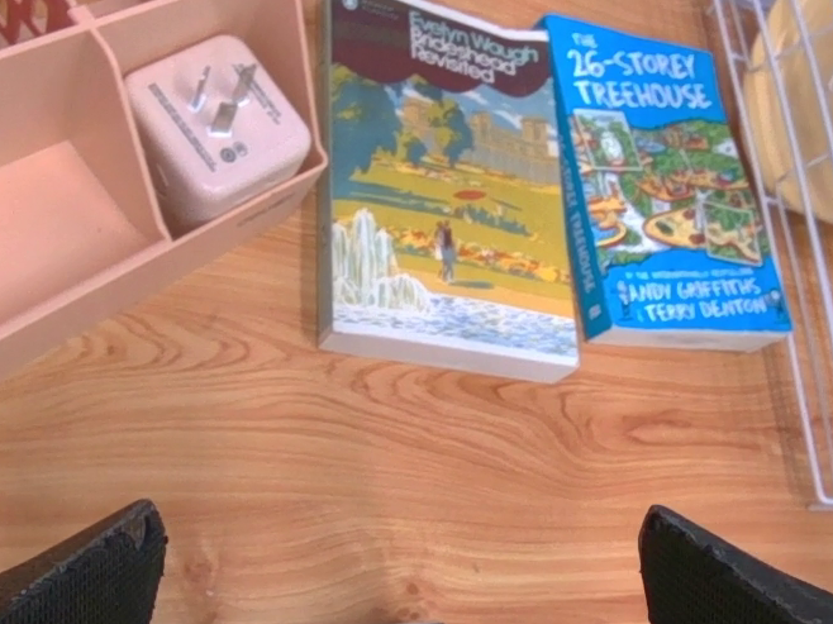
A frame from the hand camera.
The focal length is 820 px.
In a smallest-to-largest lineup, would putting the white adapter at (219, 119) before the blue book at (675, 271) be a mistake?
no
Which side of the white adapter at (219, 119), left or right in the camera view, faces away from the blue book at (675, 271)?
left
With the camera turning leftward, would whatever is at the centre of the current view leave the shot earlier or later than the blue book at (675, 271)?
later
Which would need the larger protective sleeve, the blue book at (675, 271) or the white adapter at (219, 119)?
the blue book
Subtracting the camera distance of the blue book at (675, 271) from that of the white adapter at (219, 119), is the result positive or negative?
negative
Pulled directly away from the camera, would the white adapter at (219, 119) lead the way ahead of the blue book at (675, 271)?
no
